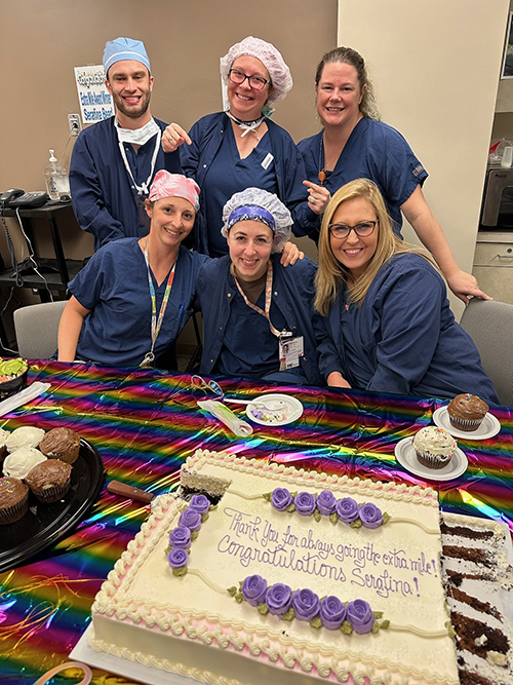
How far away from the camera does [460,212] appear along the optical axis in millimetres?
2924

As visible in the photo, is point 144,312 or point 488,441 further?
point 144,312

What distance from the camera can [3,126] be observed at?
388 centimetres

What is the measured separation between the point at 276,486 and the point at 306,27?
3.04 metres

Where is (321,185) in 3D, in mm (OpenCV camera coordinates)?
(340, -819, 2486)

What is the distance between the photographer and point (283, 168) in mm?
2461

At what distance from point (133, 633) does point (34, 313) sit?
177 centimetres

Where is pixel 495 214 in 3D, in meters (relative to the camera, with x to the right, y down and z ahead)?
(1.53, -0.82, 3.05)

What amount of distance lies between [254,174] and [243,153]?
0.12 m

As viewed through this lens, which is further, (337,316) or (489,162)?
(489,162)

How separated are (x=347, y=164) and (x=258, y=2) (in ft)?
5.10

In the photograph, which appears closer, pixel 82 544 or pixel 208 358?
pixel 82 544

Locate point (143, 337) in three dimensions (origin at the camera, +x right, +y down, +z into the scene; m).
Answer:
(-0.52, -0.02, 2.20)

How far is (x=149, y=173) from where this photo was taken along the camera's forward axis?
2623 millimetres

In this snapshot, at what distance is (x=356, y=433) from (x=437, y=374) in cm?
53

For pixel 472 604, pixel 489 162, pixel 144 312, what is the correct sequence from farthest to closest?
pixel 489 162
pixel 144 312
pixel 472 604

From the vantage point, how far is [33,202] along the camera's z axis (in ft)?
11.2

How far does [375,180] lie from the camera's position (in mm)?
2375

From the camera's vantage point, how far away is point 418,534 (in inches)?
38.3

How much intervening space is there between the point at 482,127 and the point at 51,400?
2.69 m

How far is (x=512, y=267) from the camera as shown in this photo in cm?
315

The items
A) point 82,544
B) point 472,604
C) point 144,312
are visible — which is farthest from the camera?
point 144,312

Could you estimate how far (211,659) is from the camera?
2.69ft
